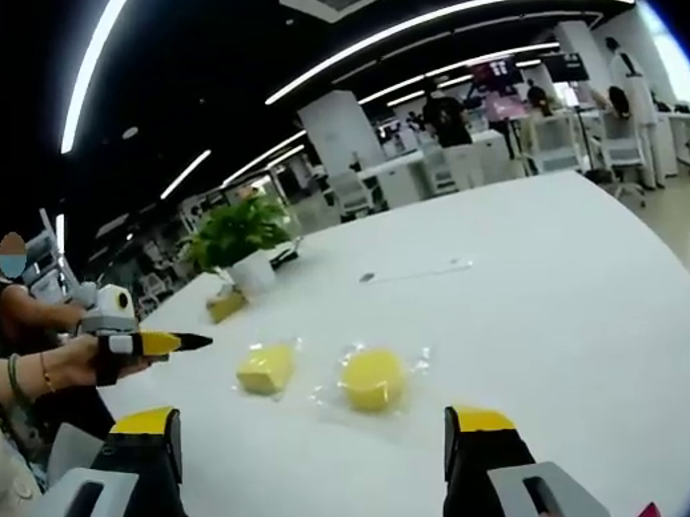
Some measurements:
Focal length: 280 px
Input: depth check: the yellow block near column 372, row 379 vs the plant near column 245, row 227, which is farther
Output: The plant
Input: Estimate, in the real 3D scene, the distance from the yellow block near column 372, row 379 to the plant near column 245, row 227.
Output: 70.4 centimetres
